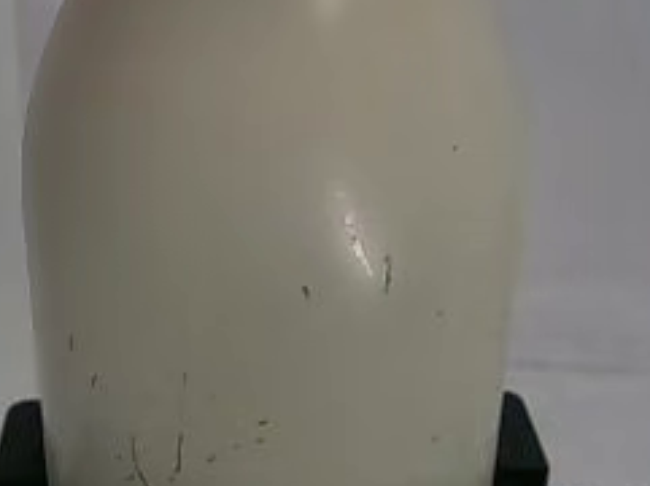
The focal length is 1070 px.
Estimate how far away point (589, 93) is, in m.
0.499
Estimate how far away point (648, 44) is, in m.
0.499
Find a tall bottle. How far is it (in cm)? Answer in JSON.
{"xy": [273, 152], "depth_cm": 11.5}
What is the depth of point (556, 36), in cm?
50.2
